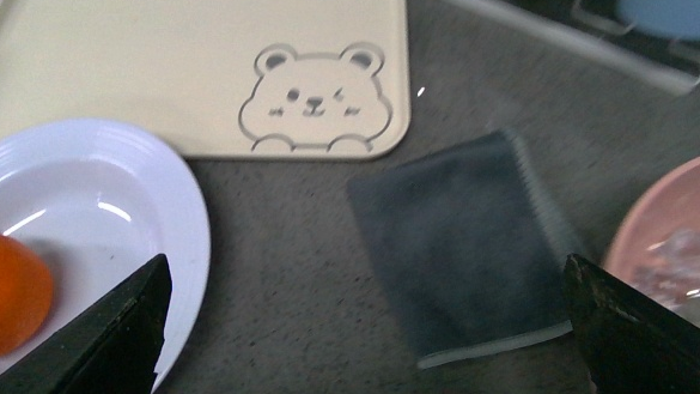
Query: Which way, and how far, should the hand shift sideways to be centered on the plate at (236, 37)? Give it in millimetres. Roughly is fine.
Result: Something like 79 millimetres left.
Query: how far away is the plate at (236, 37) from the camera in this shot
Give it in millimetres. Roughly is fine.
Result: Close to 408 millimetres.
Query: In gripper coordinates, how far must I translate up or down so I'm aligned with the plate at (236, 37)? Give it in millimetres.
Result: The gripper should go 44 millimetres down.
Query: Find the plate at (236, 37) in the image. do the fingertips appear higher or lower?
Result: The fingertips are lower in the image.
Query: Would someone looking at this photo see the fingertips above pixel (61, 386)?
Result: Yes.
